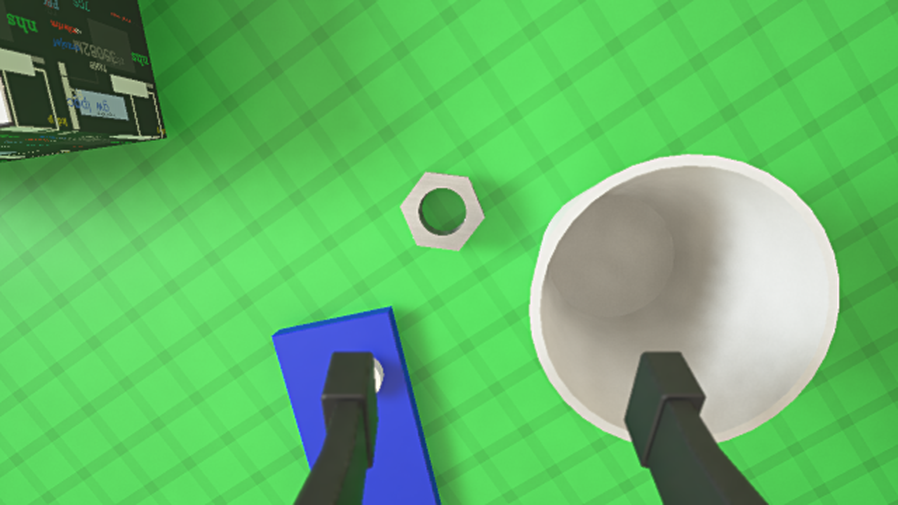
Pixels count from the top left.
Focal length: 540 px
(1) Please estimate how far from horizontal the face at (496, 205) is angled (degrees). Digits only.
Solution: 0
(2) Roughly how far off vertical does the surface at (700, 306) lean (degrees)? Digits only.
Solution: 9
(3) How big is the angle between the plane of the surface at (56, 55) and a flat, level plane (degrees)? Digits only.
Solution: 90
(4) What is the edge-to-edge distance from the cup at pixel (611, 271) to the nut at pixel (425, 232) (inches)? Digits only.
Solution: 1.0
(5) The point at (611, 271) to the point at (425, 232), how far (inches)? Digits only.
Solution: 3.4
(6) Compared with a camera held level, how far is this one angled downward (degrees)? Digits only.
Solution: 80
